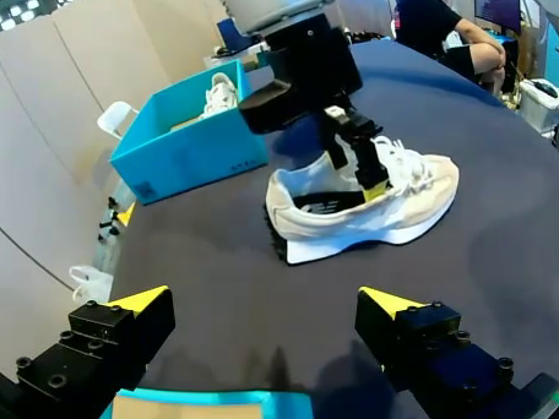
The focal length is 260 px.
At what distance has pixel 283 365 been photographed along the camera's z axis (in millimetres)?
264

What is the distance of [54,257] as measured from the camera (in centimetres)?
111.7

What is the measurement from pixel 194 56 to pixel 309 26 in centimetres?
255.4

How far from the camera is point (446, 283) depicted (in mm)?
268

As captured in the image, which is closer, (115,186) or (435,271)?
(435,271)

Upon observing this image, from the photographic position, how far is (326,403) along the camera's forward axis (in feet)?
0.726

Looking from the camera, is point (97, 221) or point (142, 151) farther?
point (97, 221)

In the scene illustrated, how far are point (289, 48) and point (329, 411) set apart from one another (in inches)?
13.95

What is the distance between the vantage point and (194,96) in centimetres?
72.0

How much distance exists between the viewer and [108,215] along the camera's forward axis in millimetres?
1842

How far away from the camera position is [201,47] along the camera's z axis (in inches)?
81.60

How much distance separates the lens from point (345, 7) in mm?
1617

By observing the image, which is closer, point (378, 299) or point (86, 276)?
point (378, 299)

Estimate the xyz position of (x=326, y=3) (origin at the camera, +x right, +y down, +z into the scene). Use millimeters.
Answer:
(41, -165, 157)

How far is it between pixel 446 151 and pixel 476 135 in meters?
0.102

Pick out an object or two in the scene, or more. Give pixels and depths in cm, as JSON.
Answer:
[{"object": "shoe", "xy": [397, 206], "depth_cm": 29.8}]

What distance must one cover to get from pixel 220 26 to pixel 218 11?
79.6 cm

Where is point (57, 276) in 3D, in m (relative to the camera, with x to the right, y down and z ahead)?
(-1.316, 0.430, 1.088)
